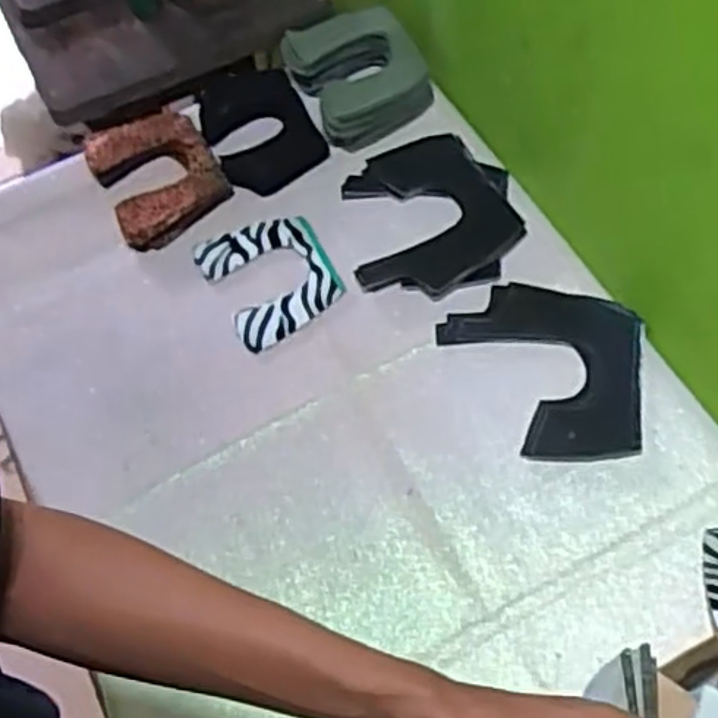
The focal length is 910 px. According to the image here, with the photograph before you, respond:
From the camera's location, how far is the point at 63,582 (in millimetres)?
454

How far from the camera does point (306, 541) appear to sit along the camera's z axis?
0.814 m

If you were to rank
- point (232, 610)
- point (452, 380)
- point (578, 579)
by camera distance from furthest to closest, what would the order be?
point (452, 380) → point (578, 579) → point (232, 610)

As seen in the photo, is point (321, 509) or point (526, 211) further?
point (526, 211)

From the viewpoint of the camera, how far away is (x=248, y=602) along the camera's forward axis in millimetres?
469

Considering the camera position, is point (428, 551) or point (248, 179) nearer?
point (428, 551)

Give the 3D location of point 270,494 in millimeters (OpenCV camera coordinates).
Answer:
(-82, 125, 832)

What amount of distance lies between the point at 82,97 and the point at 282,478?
1.935 feet

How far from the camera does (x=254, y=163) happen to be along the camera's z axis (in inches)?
40.58

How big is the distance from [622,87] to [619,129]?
0.153 ft

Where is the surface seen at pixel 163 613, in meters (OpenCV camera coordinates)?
(-0.100, 0.130, 0.457)

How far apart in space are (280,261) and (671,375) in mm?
409

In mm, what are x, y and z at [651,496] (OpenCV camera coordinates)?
(261, 123, 819)

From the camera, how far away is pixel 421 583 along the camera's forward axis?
2.586ft

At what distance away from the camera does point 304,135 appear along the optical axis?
103.4 cm

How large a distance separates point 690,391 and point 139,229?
58.4 cm

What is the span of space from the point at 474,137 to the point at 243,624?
2.345 feet

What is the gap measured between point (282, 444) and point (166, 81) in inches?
20.17

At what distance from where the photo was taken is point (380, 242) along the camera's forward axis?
95.3 centimetres

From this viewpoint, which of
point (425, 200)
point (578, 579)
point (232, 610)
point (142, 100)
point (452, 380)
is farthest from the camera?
point (142, 100)

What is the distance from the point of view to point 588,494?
0.824 m

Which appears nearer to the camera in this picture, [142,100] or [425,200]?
[425,200]

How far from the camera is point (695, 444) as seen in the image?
84.9 centimetres
